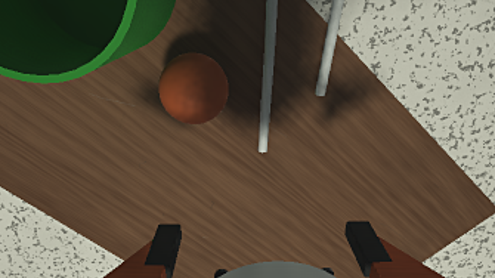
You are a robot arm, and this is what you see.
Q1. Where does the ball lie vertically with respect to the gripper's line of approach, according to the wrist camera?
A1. up 0.059 m

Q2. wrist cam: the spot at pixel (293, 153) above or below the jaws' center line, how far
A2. up 0.005 m

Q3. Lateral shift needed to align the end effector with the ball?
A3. left 0.035 m

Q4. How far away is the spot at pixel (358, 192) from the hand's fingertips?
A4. ~0.116 m

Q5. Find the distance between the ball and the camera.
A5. ~0.174 m

